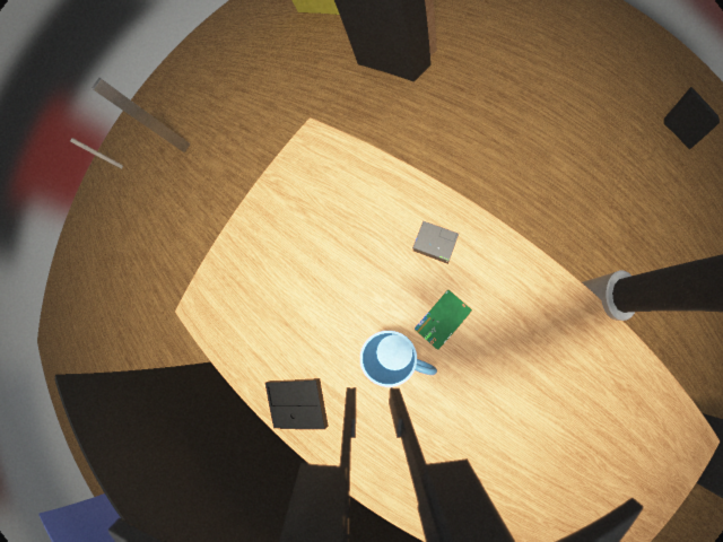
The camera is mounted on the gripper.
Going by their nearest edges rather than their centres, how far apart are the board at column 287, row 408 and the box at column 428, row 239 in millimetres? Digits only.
273
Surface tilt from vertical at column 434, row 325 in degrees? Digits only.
90
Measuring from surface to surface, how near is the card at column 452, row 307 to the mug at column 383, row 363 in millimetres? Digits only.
17
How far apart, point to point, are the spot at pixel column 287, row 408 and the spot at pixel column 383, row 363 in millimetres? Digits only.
195
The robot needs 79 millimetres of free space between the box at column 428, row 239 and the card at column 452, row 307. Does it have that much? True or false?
False.
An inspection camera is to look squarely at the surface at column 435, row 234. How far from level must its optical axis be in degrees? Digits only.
90
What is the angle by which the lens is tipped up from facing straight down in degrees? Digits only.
17
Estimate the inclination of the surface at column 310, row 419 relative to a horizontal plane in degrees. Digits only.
0
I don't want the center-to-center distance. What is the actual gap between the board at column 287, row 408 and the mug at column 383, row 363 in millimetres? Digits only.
107
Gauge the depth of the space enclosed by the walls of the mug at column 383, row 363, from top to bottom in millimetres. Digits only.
75
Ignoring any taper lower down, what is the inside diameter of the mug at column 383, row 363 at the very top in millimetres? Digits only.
72
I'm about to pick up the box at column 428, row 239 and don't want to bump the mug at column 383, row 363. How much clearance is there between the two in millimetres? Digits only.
132
